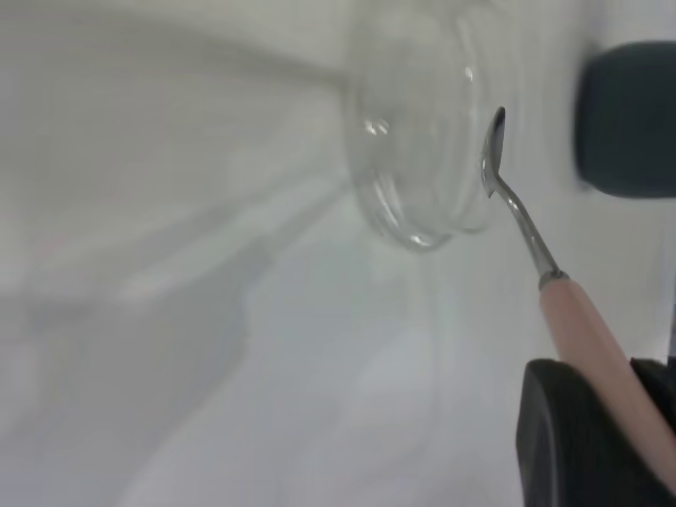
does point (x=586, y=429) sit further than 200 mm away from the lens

No

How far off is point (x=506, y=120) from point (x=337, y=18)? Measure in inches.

Approx. 5.3 in

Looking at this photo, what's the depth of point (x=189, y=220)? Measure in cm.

Approx. 15.2 cm

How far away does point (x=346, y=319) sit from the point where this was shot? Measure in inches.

Approx. 8.4 in

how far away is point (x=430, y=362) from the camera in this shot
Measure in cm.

Approx. 26.7 cm

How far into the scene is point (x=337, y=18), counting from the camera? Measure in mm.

Approx. 189 mm

